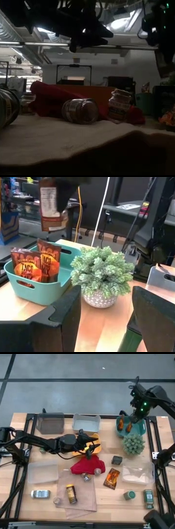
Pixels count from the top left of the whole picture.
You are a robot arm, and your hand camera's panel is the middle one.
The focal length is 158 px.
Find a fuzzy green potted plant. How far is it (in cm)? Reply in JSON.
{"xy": [101, 274], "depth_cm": 32.7}
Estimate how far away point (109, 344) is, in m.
0.311
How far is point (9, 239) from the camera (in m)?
2.712
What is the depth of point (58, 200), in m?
0.328
